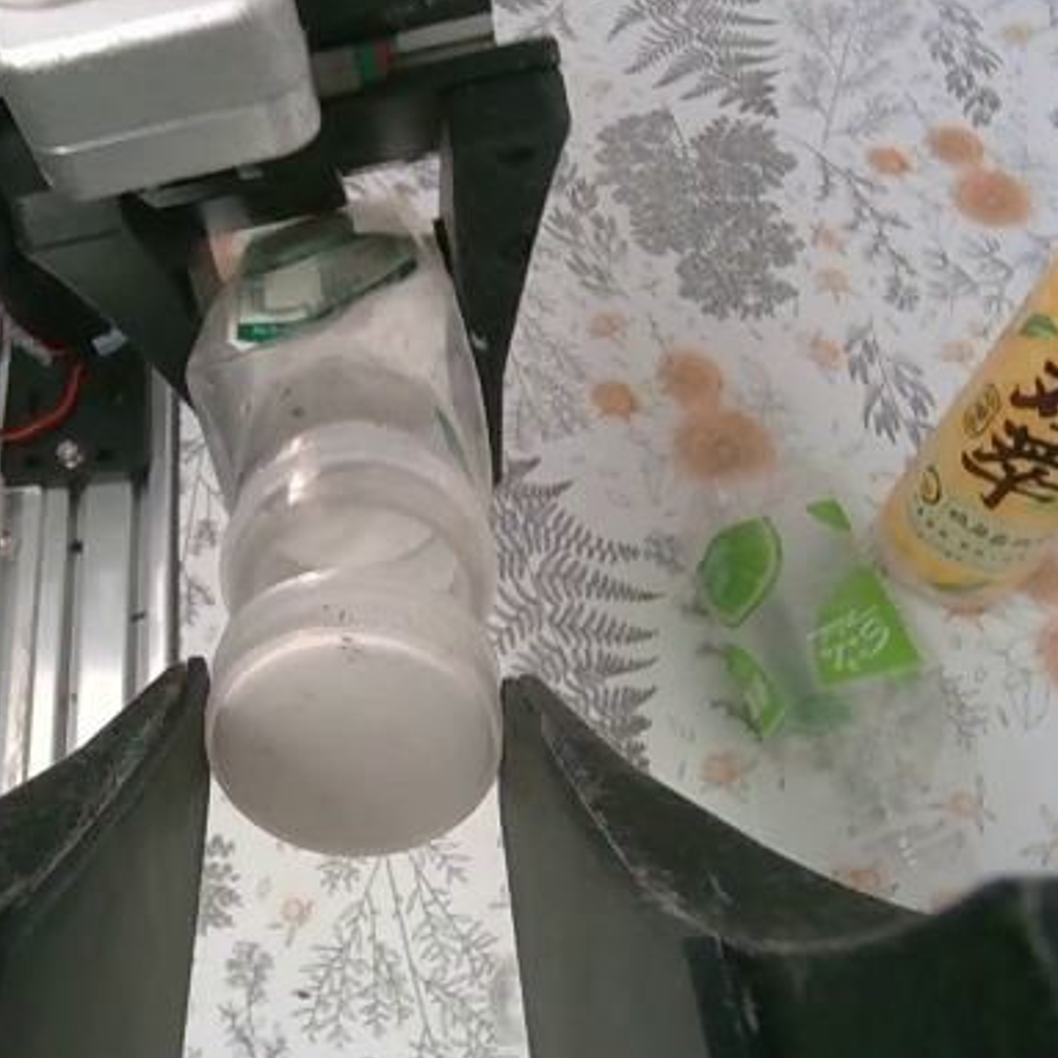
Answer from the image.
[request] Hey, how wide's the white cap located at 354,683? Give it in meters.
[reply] Around 0.037 m
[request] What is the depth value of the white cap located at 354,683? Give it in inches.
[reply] Around 5.3 in
